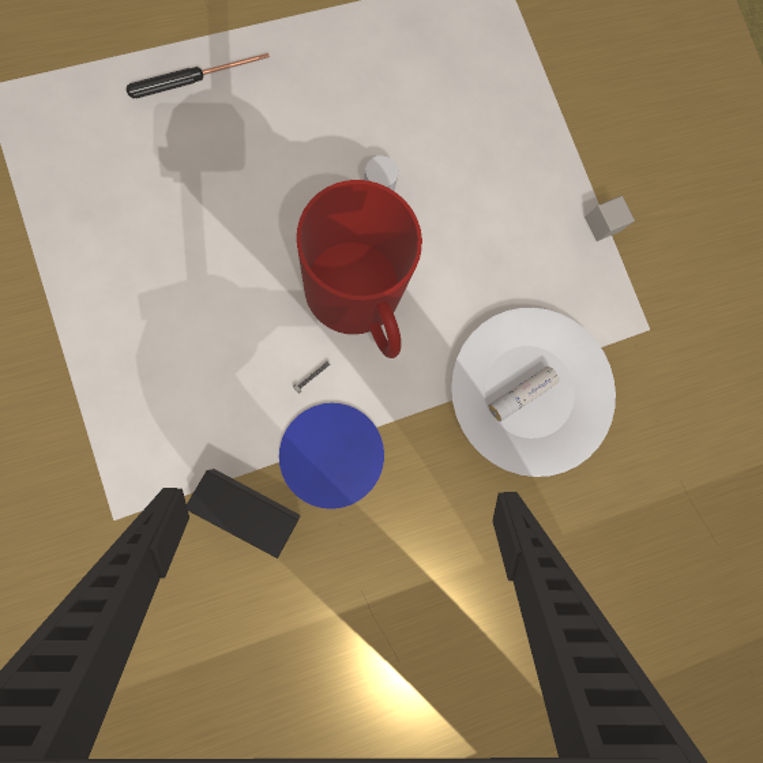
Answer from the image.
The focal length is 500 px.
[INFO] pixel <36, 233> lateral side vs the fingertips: Left
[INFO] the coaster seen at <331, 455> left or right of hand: Left
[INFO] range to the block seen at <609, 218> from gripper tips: 42.7 cm
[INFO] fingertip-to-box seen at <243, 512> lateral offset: Left: 9.5 cm
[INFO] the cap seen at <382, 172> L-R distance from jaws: Right: 1.7 cm
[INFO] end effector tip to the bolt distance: 29.3 cm
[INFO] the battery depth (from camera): 43.7 cm
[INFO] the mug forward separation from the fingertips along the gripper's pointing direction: 33.9 cm
